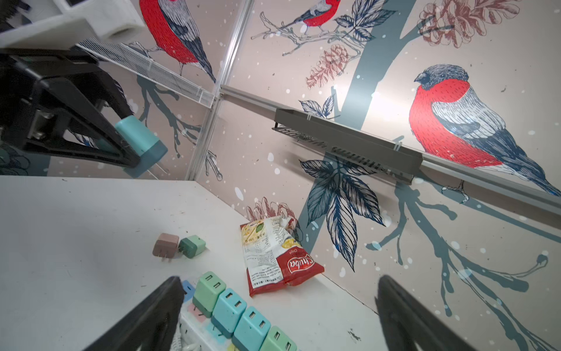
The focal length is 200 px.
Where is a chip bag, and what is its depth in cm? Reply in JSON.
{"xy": [279, 263], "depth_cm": 47.4}
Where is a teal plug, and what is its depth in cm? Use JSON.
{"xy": [147, 145], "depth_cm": 19.2}
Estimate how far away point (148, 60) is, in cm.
62.1
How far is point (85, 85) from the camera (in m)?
0.19
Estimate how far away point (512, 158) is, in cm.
46.9
